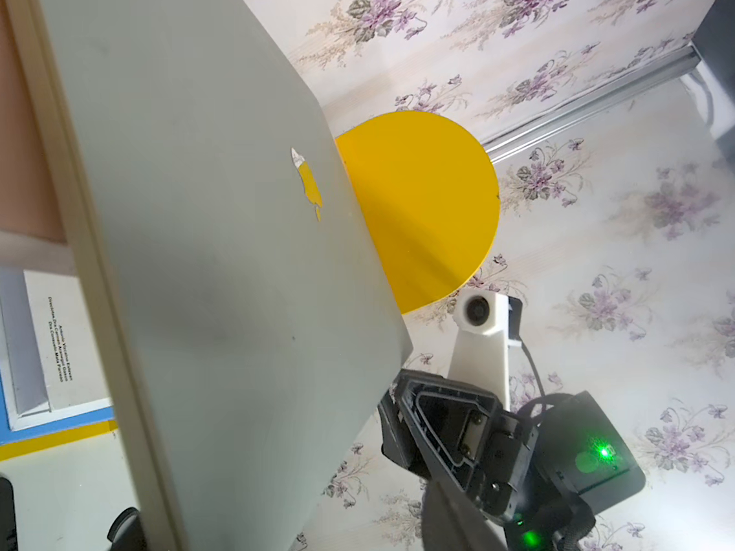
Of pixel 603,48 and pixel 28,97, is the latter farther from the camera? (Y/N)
N
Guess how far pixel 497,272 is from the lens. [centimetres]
86 cm
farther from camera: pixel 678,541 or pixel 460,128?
pixel 678,541
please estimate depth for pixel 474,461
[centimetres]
30 cm
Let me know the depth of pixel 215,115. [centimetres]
15 cm
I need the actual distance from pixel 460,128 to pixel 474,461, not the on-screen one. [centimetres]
30 cm
